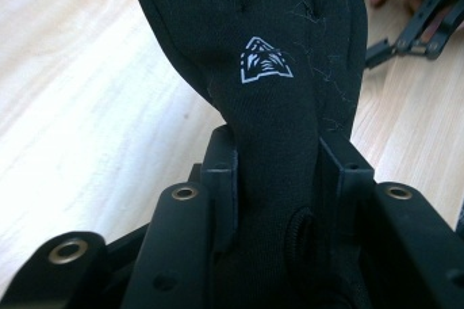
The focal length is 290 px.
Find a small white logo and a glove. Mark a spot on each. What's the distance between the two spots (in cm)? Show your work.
Small white logo: at (264, 60), depth ~ 9.6 cm
Glove: at (272, 113), depth ~ 9.2 cm
Offset in the image plane ~ 1.8 cm
Depth offset = 9.6 - 9.2 = 0.4 cm
Straight-line distance = sqrt(offset in the image plane**2 + depth offset**2) = sqrt(1.8**2 + 0.4**2) = 1.8 cm
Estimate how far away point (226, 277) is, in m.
0.085
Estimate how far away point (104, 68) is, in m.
0.229
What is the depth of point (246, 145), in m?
0.092
